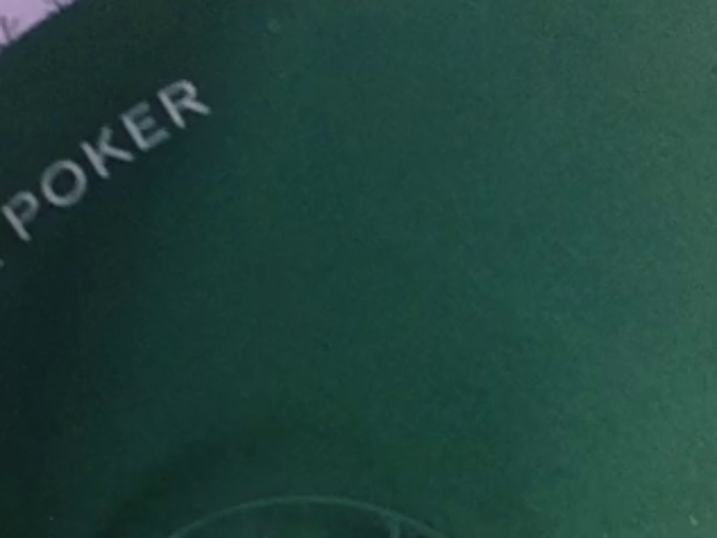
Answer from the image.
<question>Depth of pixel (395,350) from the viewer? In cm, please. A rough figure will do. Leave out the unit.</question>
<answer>12</answer>
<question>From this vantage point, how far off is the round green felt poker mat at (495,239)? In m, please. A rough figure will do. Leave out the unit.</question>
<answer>0.13</answer>
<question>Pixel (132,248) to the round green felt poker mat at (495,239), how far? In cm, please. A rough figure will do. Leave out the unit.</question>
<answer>6</answer>
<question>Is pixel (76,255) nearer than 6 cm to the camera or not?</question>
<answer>Nope.</answer>
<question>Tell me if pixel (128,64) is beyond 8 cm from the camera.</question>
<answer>Yep.</answer>
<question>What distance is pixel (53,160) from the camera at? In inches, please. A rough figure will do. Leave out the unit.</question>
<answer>6</answer>
